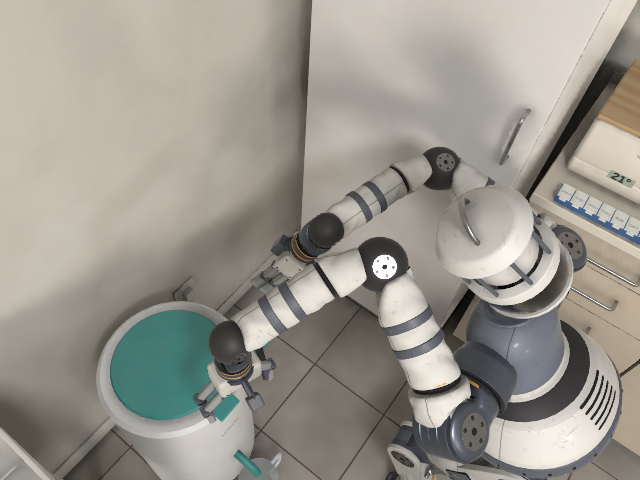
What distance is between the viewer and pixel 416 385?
853mm

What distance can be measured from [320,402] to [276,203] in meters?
0.72

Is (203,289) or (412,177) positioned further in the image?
(203,289)

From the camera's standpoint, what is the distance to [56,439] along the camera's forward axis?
1.55 metres

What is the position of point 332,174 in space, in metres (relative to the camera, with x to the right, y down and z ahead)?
(0.038, -0.198, 1.630)

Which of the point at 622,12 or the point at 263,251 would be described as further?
the point at 263,251

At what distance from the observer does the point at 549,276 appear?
76.6 centimetres

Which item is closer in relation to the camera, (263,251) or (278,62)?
(278,62)

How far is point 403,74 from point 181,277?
89.3 cm

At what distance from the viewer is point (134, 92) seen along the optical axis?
3.574ft

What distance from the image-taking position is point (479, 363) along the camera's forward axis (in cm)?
89.2

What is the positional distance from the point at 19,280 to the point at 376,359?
125.5cm

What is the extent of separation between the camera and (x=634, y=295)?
1.33m

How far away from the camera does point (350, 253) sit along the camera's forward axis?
0.84 metres

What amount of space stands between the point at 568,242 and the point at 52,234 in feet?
3.42

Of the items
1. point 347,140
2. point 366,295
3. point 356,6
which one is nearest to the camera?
point 356,6

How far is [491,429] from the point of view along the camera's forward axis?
970 millimetres

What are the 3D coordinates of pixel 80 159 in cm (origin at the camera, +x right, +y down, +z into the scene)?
(-47.4, -15.9, 106.6)

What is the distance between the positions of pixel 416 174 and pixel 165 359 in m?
0.71

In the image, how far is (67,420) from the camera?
60.75 inches

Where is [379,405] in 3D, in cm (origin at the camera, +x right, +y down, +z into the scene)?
(20.8, 57.8, 188.1)

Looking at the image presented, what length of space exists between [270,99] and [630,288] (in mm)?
1060

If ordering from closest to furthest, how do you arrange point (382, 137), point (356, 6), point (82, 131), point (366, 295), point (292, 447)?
point (82, 131), point (356, 6), point (382, 137), point (292, 447), point (366, 295)
